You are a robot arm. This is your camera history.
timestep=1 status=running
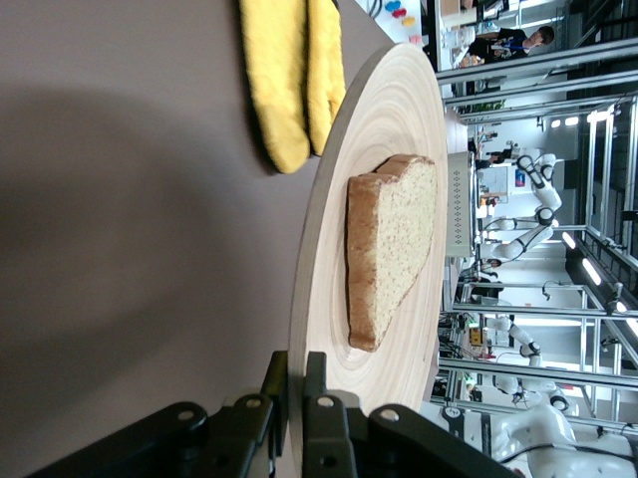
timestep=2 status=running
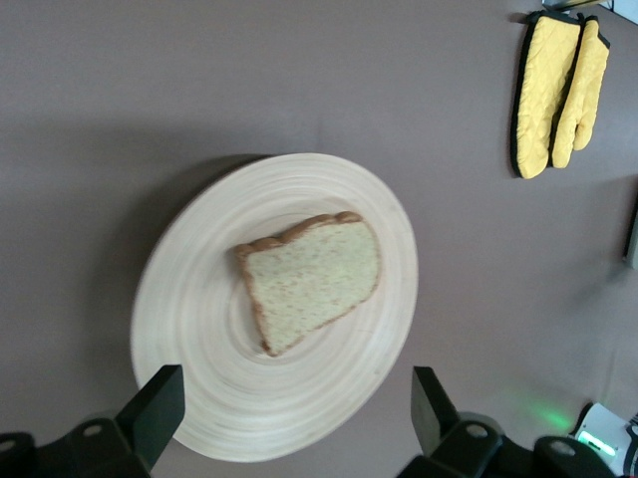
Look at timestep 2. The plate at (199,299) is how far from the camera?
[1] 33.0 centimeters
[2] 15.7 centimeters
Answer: 1
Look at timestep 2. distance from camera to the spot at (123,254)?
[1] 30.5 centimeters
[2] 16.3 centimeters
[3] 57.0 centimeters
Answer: 1
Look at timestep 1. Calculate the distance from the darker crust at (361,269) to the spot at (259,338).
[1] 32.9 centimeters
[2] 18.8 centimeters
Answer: 2
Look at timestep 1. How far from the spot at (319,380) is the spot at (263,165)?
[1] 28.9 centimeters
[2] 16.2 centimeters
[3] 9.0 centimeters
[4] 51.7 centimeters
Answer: 1
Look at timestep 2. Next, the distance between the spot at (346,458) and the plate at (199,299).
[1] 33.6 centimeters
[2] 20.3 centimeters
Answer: 1
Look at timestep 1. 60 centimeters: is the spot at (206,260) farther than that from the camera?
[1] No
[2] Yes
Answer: 1
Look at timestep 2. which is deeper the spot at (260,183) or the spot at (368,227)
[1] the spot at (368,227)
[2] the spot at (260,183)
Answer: 1
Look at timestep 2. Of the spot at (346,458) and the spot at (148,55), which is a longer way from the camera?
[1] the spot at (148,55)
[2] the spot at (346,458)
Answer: 2
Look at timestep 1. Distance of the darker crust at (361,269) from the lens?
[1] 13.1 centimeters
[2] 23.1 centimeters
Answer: 2
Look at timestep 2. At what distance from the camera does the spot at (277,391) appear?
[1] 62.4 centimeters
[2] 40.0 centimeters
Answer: 2
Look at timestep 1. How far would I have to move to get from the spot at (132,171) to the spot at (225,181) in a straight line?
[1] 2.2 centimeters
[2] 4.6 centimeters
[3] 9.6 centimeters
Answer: 3
